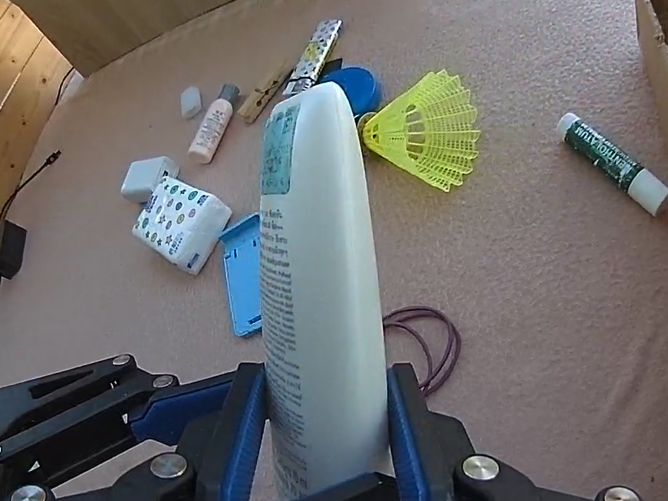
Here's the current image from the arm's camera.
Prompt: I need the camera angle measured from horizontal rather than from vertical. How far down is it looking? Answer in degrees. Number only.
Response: 52

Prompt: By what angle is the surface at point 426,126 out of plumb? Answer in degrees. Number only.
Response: 14

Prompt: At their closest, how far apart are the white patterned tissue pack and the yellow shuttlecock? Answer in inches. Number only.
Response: 4.4

